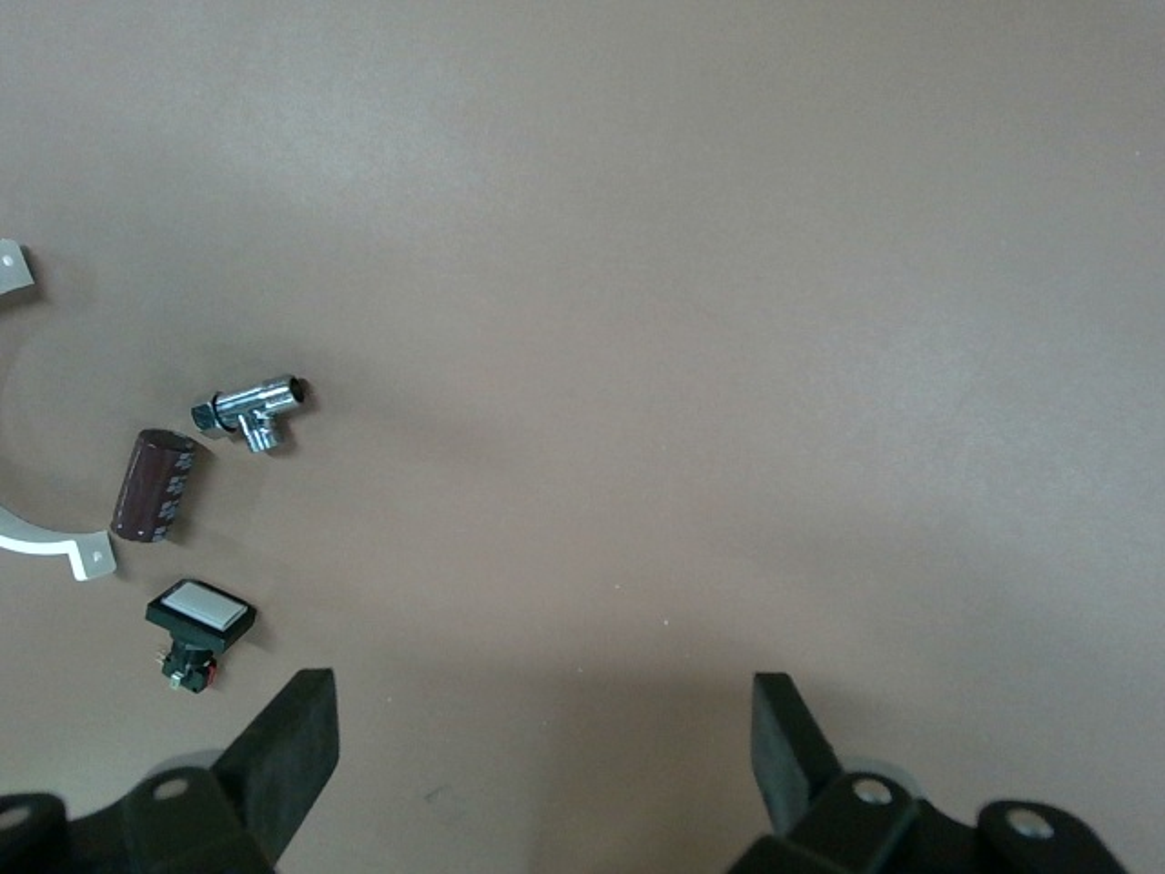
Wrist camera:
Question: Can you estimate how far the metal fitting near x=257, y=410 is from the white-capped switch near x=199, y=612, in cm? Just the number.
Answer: 12.3

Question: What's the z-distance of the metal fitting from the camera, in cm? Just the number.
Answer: 39.1

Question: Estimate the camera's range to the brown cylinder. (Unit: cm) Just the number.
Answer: 39.5

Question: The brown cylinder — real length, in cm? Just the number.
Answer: 6.6

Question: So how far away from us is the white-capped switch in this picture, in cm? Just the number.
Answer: 40.4

